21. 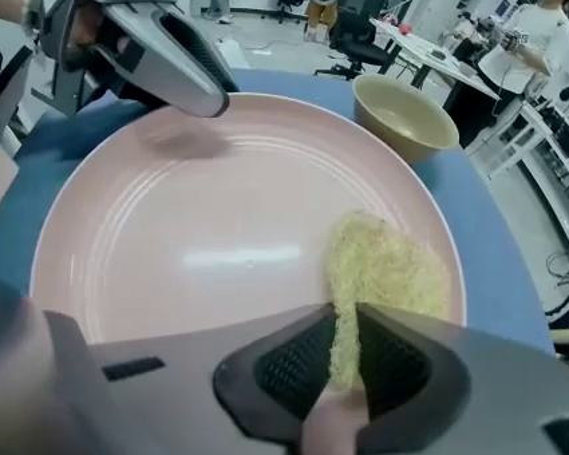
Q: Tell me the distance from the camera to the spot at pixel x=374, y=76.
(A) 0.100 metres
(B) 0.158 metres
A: B
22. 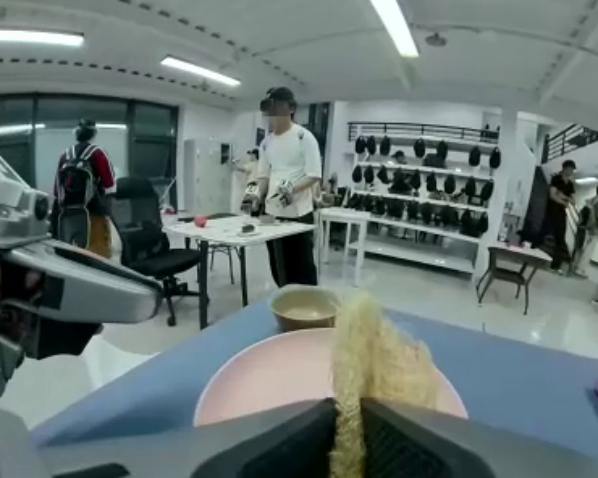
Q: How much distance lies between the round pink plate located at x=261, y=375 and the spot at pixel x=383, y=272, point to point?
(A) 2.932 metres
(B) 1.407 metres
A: A
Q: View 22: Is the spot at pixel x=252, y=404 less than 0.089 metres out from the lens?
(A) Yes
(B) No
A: B
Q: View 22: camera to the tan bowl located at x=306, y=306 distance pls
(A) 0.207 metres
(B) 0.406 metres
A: B
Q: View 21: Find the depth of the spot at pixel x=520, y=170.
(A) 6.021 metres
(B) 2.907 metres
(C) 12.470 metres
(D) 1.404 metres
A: D
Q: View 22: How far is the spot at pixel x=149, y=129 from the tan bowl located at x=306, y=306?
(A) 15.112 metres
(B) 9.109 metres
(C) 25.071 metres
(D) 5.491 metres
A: D
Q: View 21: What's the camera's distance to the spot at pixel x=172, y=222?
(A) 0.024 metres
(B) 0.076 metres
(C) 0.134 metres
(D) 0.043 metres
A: C
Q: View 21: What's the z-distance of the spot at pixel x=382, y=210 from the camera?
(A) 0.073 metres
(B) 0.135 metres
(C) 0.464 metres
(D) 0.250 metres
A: B
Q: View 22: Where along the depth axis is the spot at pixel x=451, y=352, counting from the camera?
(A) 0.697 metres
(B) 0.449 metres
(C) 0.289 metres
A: C
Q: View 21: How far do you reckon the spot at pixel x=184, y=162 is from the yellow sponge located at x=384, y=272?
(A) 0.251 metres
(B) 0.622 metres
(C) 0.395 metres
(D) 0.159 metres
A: D
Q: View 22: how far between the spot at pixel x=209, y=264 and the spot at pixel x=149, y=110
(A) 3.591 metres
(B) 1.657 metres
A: A
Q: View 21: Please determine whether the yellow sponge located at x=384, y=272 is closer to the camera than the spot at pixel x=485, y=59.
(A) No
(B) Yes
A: B
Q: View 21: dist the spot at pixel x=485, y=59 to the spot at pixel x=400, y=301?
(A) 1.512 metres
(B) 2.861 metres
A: A
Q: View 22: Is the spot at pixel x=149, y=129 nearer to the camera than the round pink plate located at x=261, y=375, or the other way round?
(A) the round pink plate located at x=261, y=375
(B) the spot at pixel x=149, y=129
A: A
